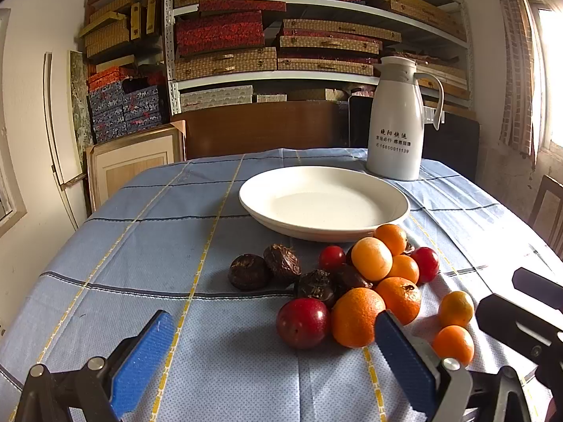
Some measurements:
Horizontal centring check: should the white jug move left or right, with the camera held still?
Left.
In the robot's view, is the dark wrinkled fruit @ 248,272 wider than 2 cm?
Yes.
Which side of the image would the white oval dish @ 306,202 move toward on its way to the white jug, the left or the right?
Right.
The large orange @ 356,310 stays put while the dark wrinkled fruit @ 248,272 is moved to it. Is that move closer to the camera or farther from the camera?
Closer.
To get the large orange @ 356,310 over to the dark wrinkled fruit @ 248,272, would it have to go right or left in the image?
Left.
Which way, up or down in the image, would the white jug have to slide to end up at the white oval dish @ 306,202?
Down.
